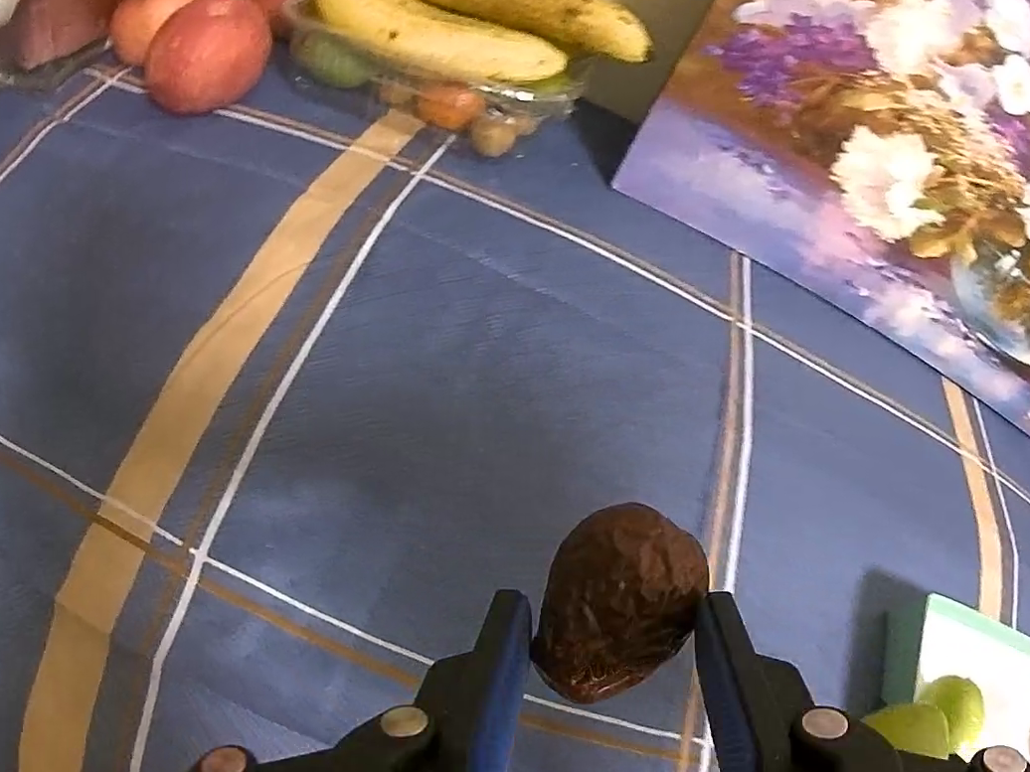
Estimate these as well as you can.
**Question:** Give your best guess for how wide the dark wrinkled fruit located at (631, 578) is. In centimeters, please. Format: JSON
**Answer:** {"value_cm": 3.1}

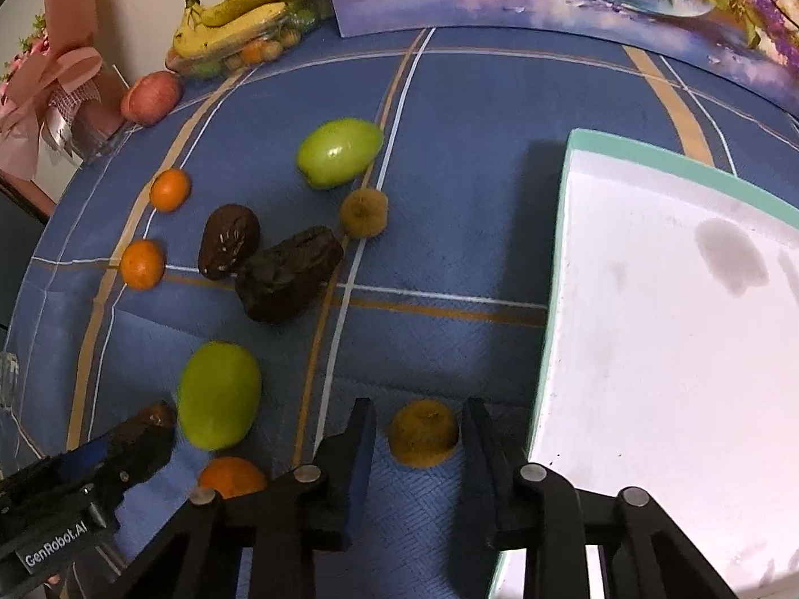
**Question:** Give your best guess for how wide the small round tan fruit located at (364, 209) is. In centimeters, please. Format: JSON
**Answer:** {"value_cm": 2.3}

